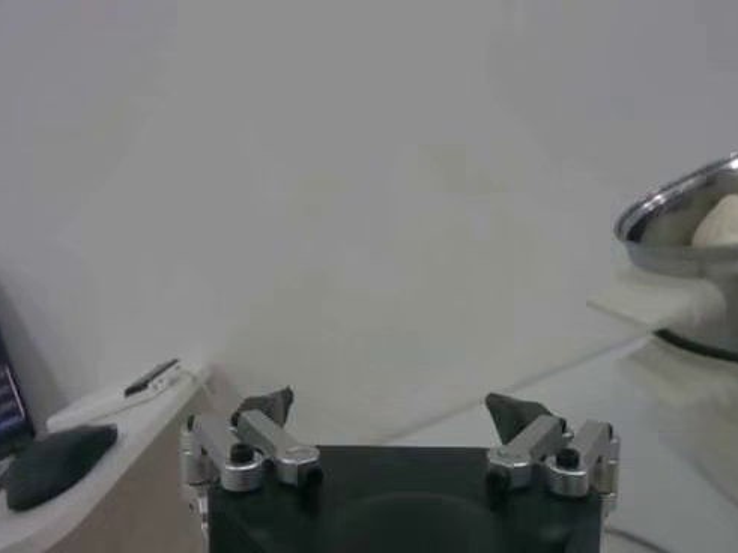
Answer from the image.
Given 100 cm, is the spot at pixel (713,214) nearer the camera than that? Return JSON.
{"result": true}
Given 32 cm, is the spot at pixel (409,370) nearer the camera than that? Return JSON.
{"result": false}
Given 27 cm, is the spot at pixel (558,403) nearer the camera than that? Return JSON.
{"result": false}
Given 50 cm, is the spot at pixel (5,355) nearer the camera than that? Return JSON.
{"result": false}
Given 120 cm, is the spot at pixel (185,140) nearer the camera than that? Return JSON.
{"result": true}
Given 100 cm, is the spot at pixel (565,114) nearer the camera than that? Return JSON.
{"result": true}
